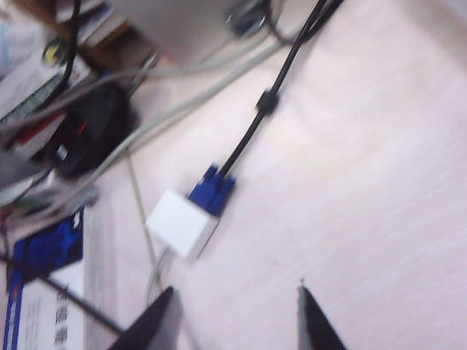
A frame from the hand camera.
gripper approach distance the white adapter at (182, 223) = 18.8 centimetres
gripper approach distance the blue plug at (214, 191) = 20.1 centimetres
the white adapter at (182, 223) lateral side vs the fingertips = Left
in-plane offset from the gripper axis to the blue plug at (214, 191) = 4.3 centimetres to the left, then 11.4 centimetres down
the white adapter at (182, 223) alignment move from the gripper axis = 6.9 centimetres to the left, then 13.7 centimetres down
